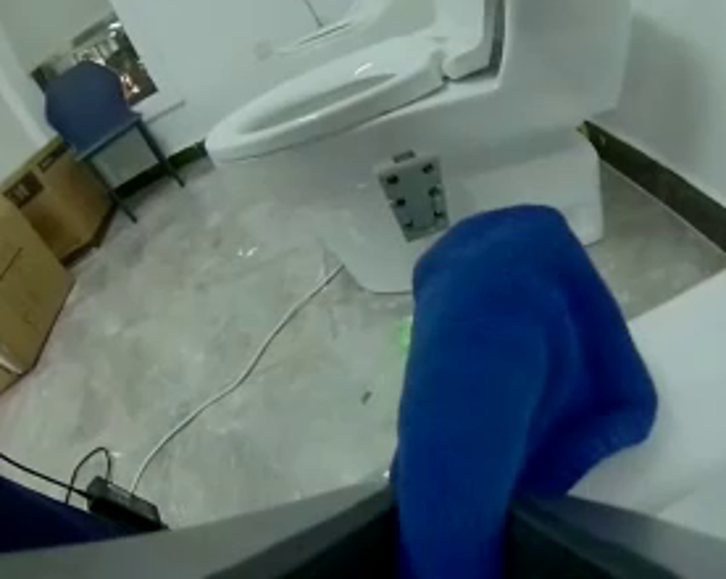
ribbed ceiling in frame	no
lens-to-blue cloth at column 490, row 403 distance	8.5 centimeters
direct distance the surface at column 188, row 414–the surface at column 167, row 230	109.1 centimeters
